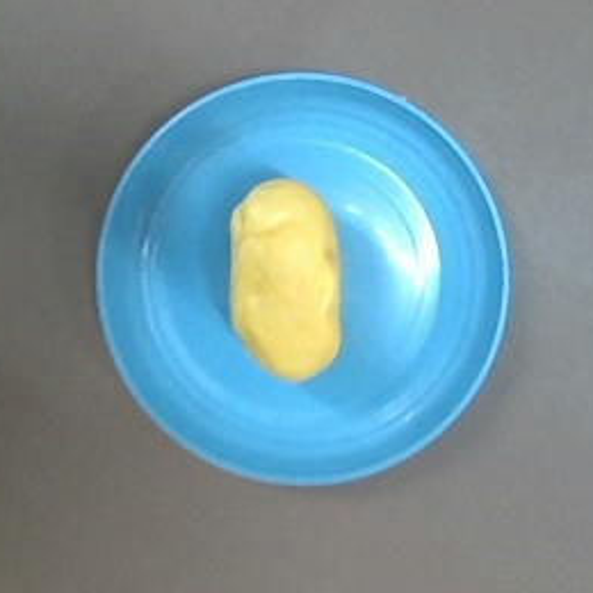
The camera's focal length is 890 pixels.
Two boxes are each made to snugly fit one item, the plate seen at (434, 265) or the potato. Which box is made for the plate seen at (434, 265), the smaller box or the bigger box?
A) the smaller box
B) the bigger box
B)
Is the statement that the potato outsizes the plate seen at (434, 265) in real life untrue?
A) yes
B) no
A)
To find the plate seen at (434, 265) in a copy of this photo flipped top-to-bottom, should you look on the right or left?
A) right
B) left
A)
